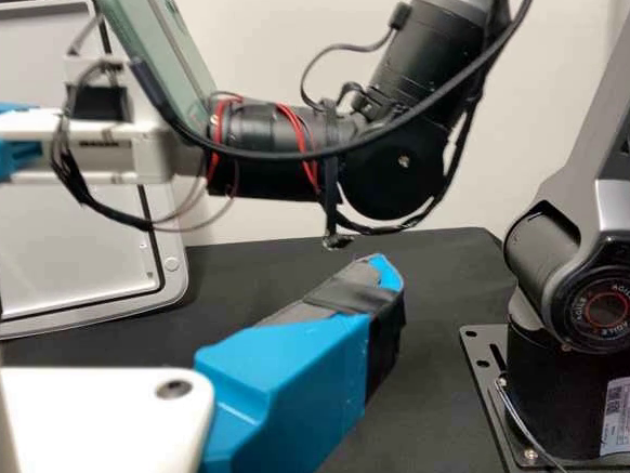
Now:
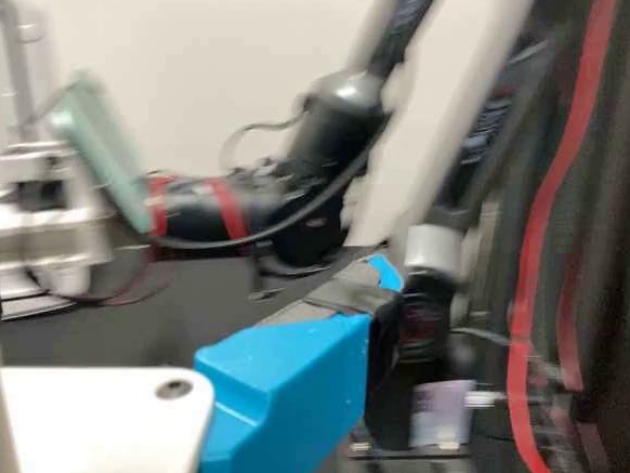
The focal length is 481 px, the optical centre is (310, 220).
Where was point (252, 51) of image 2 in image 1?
[334, 28]
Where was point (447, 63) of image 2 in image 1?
[553, 17]
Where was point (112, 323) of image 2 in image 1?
[210, 321]
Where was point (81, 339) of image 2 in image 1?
[183, 339]
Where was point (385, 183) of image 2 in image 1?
[485, 160]
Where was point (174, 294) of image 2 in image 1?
[269, 291]
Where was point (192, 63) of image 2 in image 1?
[271, 48]
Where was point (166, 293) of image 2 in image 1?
[260, 290]
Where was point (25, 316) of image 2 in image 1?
[126, 318]
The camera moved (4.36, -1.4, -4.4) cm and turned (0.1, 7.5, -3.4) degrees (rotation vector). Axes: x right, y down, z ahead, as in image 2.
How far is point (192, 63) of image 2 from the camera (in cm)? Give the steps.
In image 1: (271, 48)
Lens distortion: small
Corrected for the turn = (271, 48) rotated by (-0.1, -7.5, 3.4) degrees = (217, 42)
Disparity in x = 217 - 192 = 25 px
Pixels from centre = 217 - 310 = -93 px
Depth = (focal length * move right - pixels from centre * move ahead) / disparity = (481 * 4.36 - (-93) * (-4.4)) / 25 = (2097.16 - 409.2) / 25 = 1687.96 / 25 = 67.5 cm
